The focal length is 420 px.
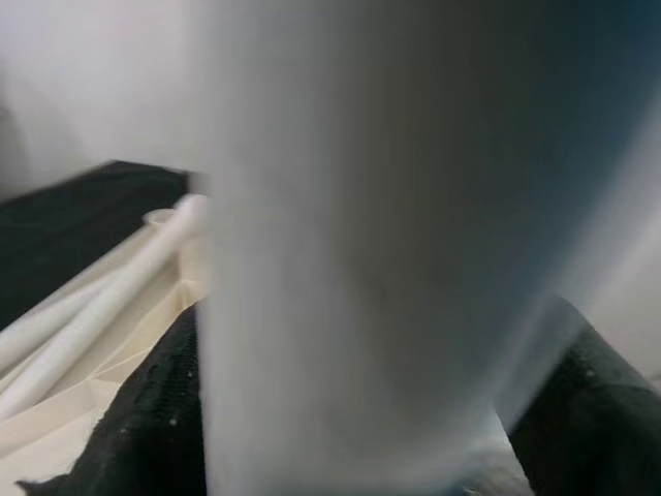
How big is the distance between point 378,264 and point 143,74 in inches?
35.25

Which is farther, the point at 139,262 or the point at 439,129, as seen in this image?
the point at 139,262

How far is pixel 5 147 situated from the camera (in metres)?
0.914

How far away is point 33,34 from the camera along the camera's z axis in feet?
2.613

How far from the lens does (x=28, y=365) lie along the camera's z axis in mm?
372

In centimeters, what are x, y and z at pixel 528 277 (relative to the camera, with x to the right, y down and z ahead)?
(3.1, 0.4, 6.8)

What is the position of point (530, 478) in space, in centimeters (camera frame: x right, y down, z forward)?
(3.2, 3.7, 6.9)

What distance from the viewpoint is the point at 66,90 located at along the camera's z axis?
834 mm

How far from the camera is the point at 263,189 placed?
90 millimetres

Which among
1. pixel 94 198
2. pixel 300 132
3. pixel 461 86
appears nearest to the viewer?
pixel 461 86

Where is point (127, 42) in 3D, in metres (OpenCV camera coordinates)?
(-0.390, -0.390, 0.782)

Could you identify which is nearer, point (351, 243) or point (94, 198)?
point (351, 243)

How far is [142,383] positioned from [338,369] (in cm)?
3.1

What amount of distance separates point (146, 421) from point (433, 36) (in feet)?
0.236

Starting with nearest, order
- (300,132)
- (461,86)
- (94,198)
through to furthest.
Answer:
(461,86) → (300,132) → (94,198)

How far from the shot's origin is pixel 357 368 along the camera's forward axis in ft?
0.217

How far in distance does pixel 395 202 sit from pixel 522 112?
0.025 metres

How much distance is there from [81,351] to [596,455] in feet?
1.434

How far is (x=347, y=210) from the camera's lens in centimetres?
6.9

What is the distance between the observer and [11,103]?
2.827 ft

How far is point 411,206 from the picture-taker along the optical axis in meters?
0.065

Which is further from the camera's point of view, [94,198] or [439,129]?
[94,198]

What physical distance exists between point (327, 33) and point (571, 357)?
77 mm
